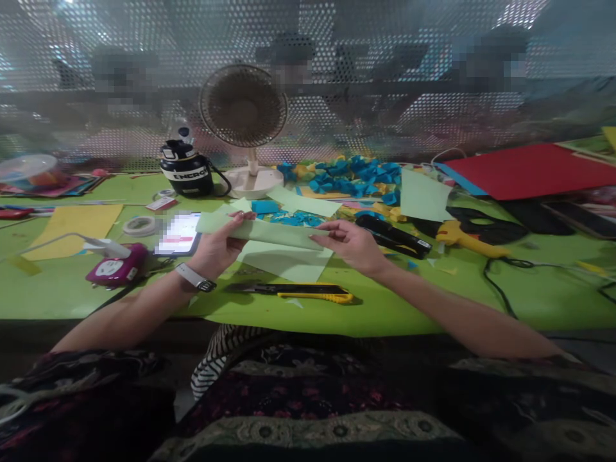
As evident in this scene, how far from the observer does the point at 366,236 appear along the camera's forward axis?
0.978 ft

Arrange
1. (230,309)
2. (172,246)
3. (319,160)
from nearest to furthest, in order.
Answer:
(230,309)
(172,246)
(319,160)

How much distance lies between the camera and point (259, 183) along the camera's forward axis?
0.547 m

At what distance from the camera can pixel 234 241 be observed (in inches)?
12.36

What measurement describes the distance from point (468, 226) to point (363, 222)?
10.06 inches

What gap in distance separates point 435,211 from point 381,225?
0.164 m

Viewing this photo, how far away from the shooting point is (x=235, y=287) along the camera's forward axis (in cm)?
31.6

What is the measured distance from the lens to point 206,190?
505 millimetres

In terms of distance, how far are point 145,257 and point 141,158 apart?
58.7 centimetres

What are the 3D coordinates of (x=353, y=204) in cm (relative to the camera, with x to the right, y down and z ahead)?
(11.6, -9.2, 55.5)

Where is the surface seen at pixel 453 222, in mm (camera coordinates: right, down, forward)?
(299, -22, 479)

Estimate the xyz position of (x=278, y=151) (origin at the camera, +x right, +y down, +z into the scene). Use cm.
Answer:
(-11.3, -40.0, 75.6)

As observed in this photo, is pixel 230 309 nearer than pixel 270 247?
Yes

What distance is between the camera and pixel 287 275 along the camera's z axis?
13.63 inches

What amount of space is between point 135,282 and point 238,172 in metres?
0.469

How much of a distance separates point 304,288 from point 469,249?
0.344 m

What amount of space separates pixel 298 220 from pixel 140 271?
34.4 centimetres

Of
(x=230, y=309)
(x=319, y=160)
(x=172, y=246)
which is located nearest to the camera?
(x=230, y=309)

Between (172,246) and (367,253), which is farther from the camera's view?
(172,246)

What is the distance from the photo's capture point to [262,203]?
1.631 feet

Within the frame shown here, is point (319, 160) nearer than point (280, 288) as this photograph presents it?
No

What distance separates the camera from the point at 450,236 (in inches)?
17.52

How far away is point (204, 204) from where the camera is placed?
1.651 feet
